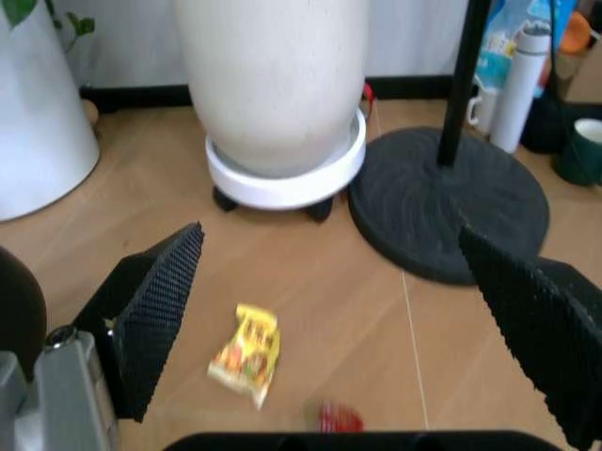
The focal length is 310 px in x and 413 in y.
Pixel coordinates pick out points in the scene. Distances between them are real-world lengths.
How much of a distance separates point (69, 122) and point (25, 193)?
0.17 meters

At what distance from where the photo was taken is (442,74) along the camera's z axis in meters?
1.00

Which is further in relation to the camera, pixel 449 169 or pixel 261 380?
pixel 449 169

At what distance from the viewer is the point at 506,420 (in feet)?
1.40

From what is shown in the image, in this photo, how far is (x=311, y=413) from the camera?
0.45 meters

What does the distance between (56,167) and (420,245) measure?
0.92 metres

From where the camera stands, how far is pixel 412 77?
3.314 feet

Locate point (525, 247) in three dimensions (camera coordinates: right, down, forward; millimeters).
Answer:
(431, 30, 566)

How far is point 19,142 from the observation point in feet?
2.38

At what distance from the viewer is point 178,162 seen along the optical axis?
0.91m

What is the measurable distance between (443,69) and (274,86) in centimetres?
73.3

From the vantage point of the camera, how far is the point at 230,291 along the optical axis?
0.60 m

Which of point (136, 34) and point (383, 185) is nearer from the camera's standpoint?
point (383, 185)

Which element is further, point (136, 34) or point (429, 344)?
point (136, 34)

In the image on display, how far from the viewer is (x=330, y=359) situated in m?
0.50

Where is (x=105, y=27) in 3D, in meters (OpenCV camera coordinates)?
(-0.664, -0.515, 1.036)

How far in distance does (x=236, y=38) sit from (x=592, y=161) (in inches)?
30.87

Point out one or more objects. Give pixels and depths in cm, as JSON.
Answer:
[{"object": "yellow wrapper", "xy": [247, 353], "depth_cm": 50.0}]
